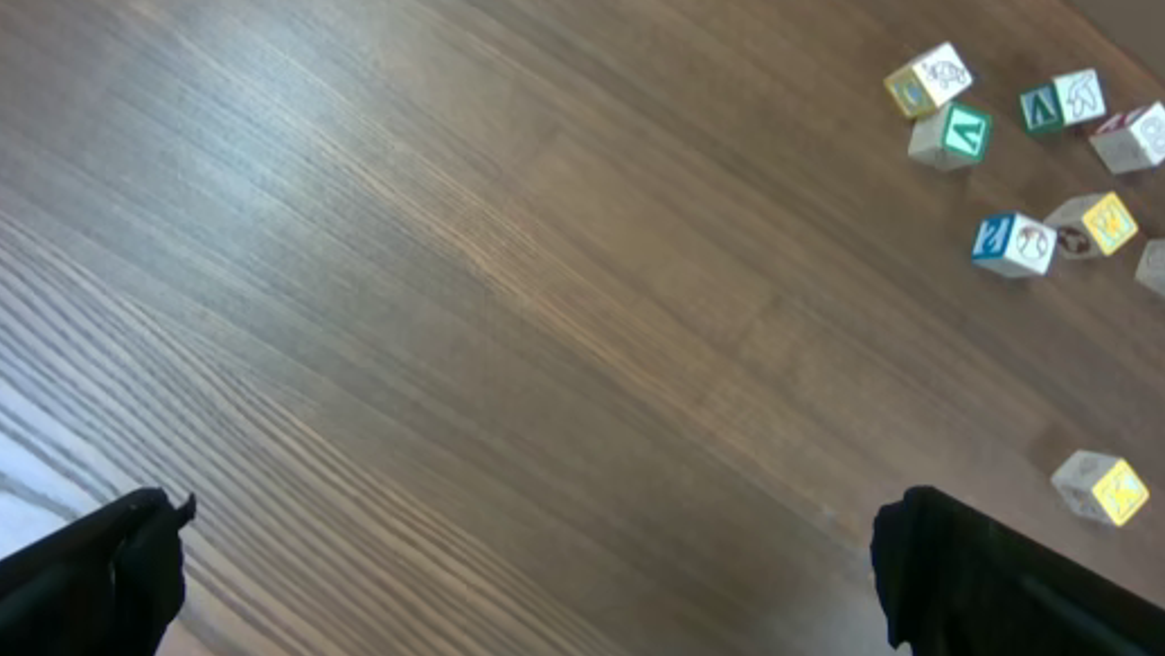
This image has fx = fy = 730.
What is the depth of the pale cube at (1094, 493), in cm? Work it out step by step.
Actual span ≈ 4.2 cm
Opposite edges: (1075, 512), (1125, 463)
Apparent span = √((1125 − 1075)² + (512 − 463)²) = 70 px
Distance = focal length × actual span ÷ apparent span = 730 × 4.2 ÷ 70 = 43.8 cm
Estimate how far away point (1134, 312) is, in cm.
48.7
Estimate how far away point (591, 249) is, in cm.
43.4
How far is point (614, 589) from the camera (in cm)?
42.0
